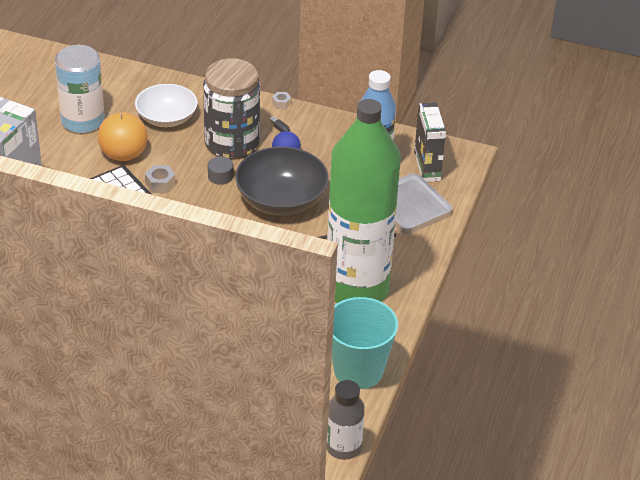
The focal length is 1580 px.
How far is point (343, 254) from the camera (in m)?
2.069
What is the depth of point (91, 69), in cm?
231.0
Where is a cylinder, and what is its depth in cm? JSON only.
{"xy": [220, 170], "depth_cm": 229.3}
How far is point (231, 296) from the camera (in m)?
1.475
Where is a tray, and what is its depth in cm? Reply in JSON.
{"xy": [418, 205], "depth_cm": 228.3}
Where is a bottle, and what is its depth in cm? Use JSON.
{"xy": [345, 421], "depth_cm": 188.8}
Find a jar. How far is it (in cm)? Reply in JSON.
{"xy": [231, 108], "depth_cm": 228.2}
